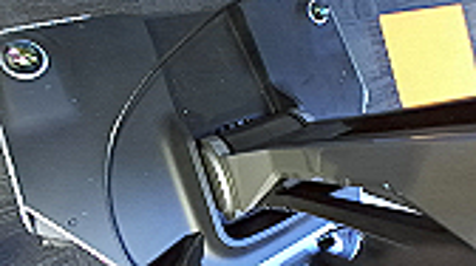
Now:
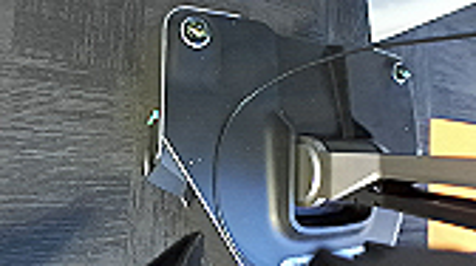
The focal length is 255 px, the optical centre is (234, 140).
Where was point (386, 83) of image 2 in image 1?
[305, 28]
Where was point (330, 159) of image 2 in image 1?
[229, 165]
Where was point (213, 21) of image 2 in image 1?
[50, 33]
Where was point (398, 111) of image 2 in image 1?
[328, 57]
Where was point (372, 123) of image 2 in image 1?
[300, 82]
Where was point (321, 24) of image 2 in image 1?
out of view
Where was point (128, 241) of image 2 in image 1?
out of view
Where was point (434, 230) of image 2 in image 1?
hidden
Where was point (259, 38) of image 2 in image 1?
[120, 34]
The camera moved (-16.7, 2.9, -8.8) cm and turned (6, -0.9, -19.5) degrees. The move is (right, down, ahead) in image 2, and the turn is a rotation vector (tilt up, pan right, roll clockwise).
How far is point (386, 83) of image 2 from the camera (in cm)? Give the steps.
Same point in image 1: (305, 28)
Lens distortion: small
Corrected for the turn = (305, 28) rotated by (-6, 0.9, 19.5) degrees = (335, 87)
Shift in x = 335 - 386 = -51 px
Pixels from centre = 335 - 234 = 101 px
Depth = (focal length × move right - pixels from centre × move ahead) / shift = (255 × (-16.7) - 101 × (-8.8)) / (-51) = (-4258.5 - (-888.8)) / (-51) = -3369.7 / (-51) = 66.1 cm
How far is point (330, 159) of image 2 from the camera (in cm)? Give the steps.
Same point in image 1: (229, 165)
Lens distortion: small
Corrected for the turn = (229, 165) rotated by (-6, 0.9, 19.5) degrees = (220, 189)
Shift in x = 220 - 330 = -110 px
Pixels from centre = 220 - 234 = -14 px
Depth = (focal length × move right - pixels from centre × move ahead) / shift = (255 × (-16.7) - (-14) × (-8.8)) / (-110) = (-4258.5 - 123.2) / (-110) = -4381.7 / (-110) = 39.8 cm
